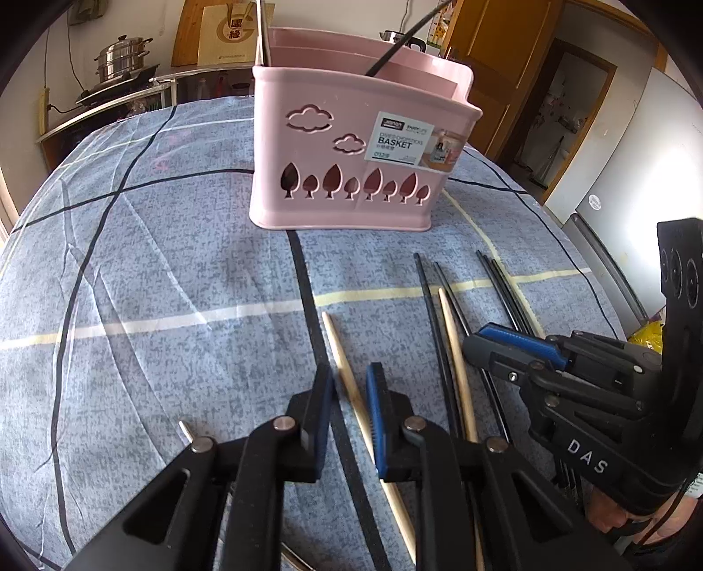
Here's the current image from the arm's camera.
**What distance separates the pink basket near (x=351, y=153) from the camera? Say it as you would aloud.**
fifteen centimetres

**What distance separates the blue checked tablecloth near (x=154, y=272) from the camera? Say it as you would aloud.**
fourteen centimetres

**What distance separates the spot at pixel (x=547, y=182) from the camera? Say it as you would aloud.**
two hundred seventy-four centimetres

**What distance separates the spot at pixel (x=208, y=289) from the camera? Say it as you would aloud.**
fourteen centimetres

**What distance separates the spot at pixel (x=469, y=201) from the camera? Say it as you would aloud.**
twenty-six centimetres

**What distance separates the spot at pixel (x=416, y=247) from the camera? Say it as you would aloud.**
nineteen centimetres

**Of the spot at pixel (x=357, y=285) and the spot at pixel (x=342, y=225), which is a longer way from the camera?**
the spot at pixel (x=342, y=225)

